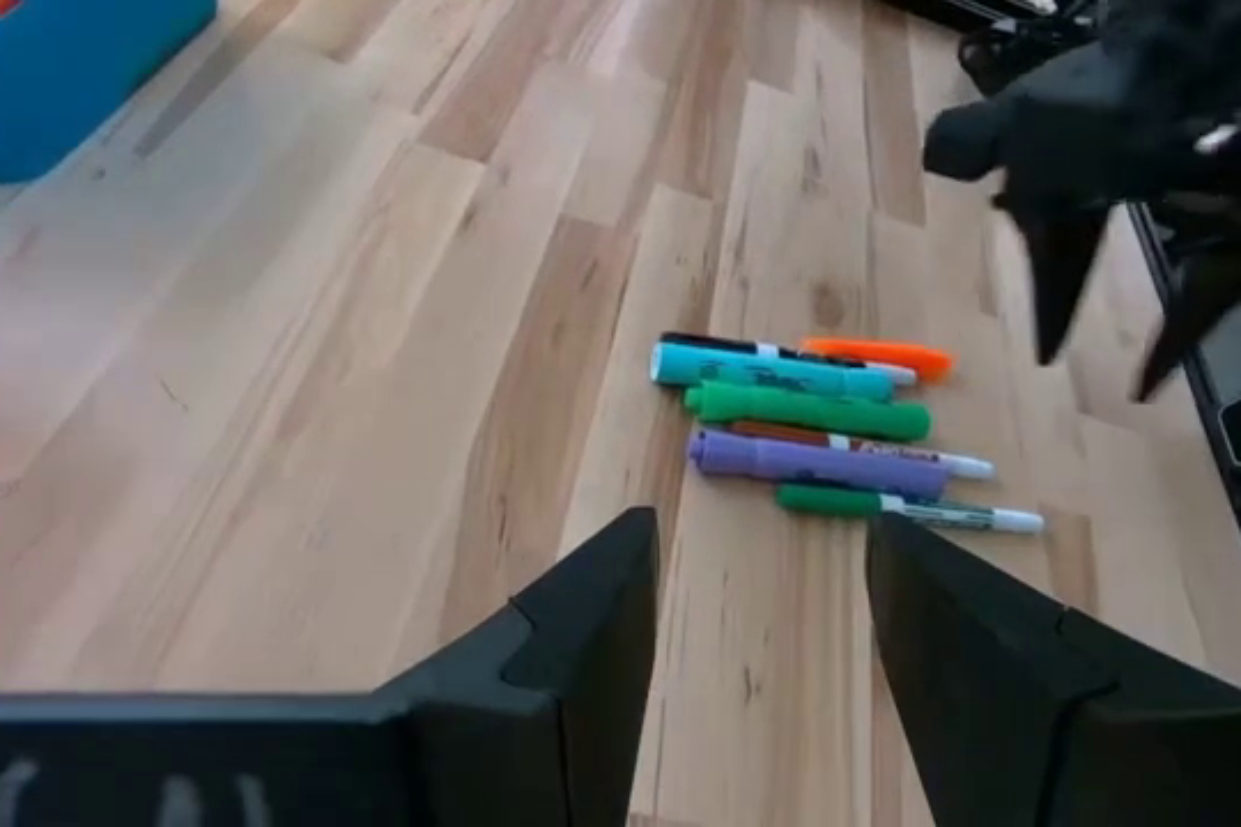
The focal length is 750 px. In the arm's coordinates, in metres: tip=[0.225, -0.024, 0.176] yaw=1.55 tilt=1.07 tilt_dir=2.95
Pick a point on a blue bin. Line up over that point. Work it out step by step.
Blue bin: pixel (67, 53)
Going straight down, the gripper lands at: (577, 815)
Gap right in the image ≈ -0.249 m
Gap up in the image ≈ 0.256 m
Image right, in the arm's axes = (cos(yaw), sin(yaw)) = (cos(1.55), sin(1.55)) = (0.021, 1.000)
Image up, in the arm's axes = (-sin(yaw), cos(yaw)) = (-1.000, 0.021)
Move = gap right × image right + gap up × image up = -0.249 × (0.021, 1.000) + 0.256 × (-1.000, 0.021) = (-0.261, -0.244) m
Goal = tip + move = (0.225, -0.024) + (-0.261, -0.244) = (-0.036, -0.268) m
Length of the move = √((-0.261)² + (-0.244)²) = 0.357 m
Already lined up (within 0.02 m)? 0.357 ≥ 0.02, so no
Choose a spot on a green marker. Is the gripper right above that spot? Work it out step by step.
Green marker: pixel (720, 403)
Going straight down, the gripper lands at: (577, 815)
Gap right in the image ≈ 0.043 m
Gap up in the image ≈ 0.166 m
Image right, in the arm's axes = (cos(yaw), sin(yaw)) = (cos(1.55), sin(1.55)) = (0.021, 1.000)
Image up, in the arm's axes = (-sin(yaw), cos(yaw)) = (-1.000, 0.021)
Move = gap right × image right + gap up × image up = 0.043 × (0.021, 1.000) + 0.166 × (-1.000, 0.021) = (-0.165, 0.046) m
Goal = tip + move = (0.225, -0.024) + (-0.165, 0.046) = (0.060, 0.022) m
Length of the move = √((-0.165)² + 0.046²) = 0.171 m
Lined up (within 0.02 m)? 0.171 ≥ 0.02, so no
